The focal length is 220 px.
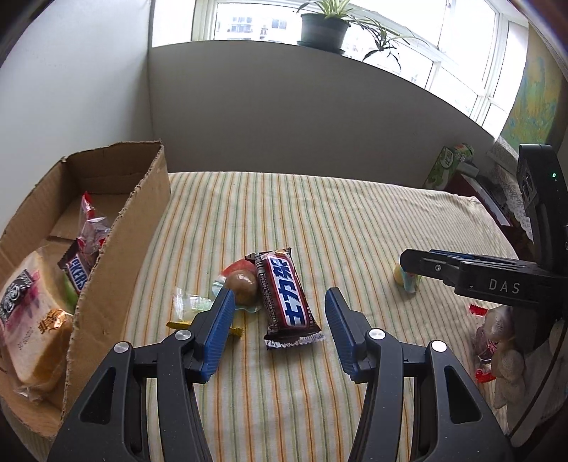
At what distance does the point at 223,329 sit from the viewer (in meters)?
0.092

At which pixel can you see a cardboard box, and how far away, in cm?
(121, 227), 11.3 cm

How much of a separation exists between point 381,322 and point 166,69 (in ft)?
2.344

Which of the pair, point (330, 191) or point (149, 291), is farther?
point (330, 191)

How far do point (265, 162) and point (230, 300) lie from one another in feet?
2.139

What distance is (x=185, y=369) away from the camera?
6.1 centimetres

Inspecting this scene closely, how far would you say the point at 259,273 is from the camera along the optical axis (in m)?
0.151

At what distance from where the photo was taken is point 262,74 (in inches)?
18.85

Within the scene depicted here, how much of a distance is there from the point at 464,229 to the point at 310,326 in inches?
12.73

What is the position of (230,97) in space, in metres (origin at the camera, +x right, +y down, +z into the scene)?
(-0.141, -0.391, 0.519)

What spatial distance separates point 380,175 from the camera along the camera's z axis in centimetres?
78.4

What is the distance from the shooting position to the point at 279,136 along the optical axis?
2.074ft

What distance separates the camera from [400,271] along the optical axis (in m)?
0.175

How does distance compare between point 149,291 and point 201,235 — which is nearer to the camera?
point 149,291

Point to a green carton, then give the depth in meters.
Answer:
(448, 164), 0.669 meters

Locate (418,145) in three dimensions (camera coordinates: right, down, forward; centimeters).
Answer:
(54.5, -35.6, 68.4)

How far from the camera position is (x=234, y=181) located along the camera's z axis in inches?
9.74

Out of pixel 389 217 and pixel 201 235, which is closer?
pixel 201 235

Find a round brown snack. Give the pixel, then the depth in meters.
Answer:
(242, 283), 0.147 meters

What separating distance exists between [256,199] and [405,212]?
0.198m
